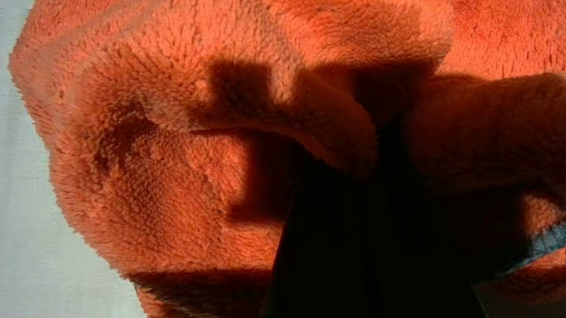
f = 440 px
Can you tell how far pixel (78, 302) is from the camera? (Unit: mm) The depth is 156 millimeters.
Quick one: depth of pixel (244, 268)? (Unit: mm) Pixel (244, 268) sits about 120 millimeters away.
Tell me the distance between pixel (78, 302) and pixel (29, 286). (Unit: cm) Close to 1.9 centimeters.
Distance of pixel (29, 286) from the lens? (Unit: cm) Close to 16.1 centimeters.
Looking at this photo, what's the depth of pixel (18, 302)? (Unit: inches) Around 6.4 inches.
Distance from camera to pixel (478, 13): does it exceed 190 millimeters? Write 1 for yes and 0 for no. 0
